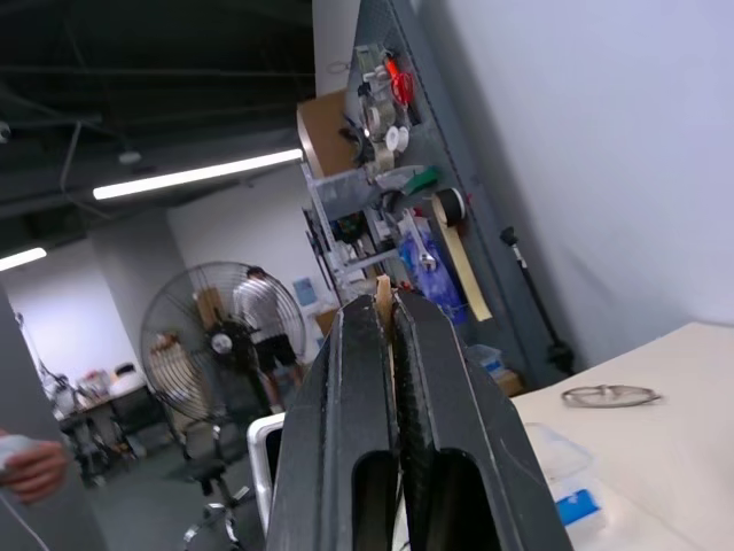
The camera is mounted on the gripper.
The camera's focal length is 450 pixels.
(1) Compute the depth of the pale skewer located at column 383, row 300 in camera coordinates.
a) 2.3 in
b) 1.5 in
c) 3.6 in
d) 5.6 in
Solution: c
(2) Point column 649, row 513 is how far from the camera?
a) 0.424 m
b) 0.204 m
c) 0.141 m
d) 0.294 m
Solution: a
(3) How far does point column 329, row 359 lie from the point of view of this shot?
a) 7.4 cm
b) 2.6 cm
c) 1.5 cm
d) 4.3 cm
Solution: a
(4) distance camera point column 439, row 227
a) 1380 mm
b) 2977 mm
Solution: a
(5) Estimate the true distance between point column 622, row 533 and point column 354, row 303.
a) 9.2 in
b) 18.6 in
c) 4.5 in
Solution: b
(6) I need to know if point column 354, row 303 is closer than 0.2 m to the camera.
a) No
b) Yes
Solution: b
